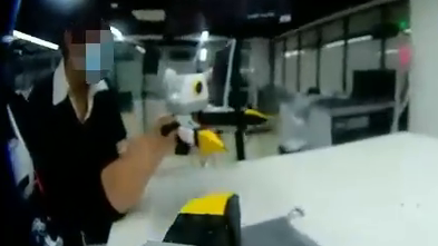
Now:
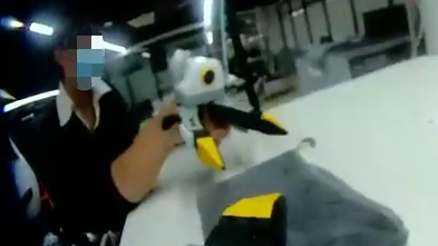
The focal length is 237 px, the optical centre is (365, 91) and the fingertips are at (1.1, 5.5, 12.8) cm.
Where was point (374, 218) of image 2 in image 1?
out of view
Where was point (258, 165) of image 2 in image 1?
[253, 224]
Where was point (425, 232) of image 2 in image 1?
out of view
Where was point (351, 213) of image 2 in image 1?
out of view
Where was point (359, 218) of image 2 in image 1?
out of view
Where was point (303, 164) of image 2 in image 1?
[292, 230]
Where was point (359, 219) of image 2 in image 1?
out of view
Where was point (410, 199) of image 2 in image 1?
out of view
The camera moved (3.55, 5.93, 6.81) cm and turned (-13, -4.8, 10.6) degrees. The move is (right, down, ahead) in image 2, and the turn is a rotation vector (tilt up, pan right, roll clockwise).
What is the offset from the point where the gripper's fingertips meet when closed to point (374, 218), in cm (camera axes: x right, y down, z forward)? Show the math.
Same point in image 1: out of view, so can't triangulate
Depth ≈ 16.3 cm
Right of the camera ≈ 0.6 cm
Down from the camera ≈ 9.7 cm
From the fingertips = (right, down, depth) - fingertips = (0.6, 9.7, 16.3) - (1.1, 5.5, 12.8) = (-0.5, 4.2, 3.5) cm
If I closed now, would that point be between the fingertips? no
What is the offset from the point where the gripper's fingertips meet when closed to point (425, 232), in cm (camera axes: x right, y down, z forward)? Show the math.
Same point in image 1: out of view, so can't triangulate
Depth ≈ 18.9 cm
Right of the camera ≈ 5.6 cm
Down from the camera ≈ 13.2 cm
From the fingertips = (right, down, depth) - fingertips = (5.6, 13.2, 18.9) - (1.1, 5.5, 12.8) = (4.5, 7.7, 6.1) cm
If I closed now, would that point be between the fingertips? no
